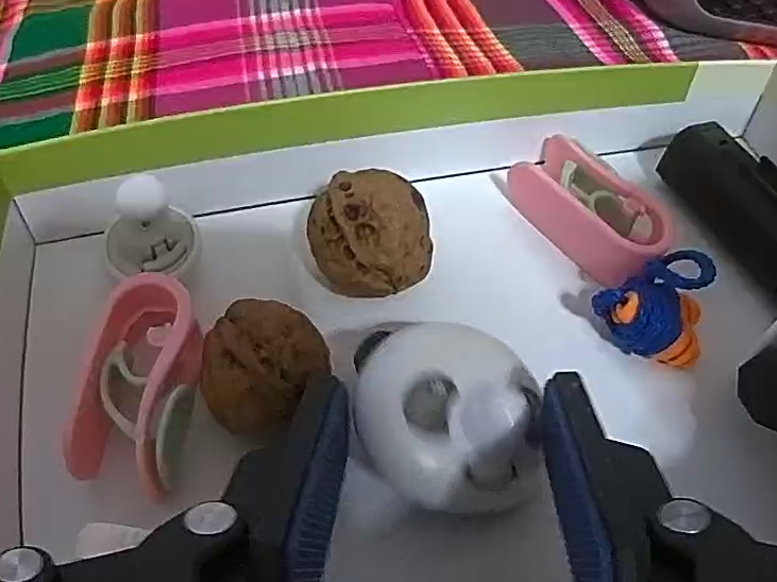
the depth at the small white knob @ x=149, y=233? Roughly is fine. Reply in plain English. Seen from the camera, the small white knob @ x=149, y=233 lies at a depth of 14 cm.
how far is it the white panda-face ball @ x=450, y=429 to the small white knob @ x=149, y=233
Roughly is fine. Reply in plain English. The segment joining the white panda-face ball @ x=450, y=429 and the small white knob @ x=149, y=233 has a length of 8 cm.
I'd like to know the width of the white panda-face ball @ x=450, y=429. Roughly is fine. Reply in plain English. The true width of the white panda-face ball @ x=450, y=429 is 3 cm.
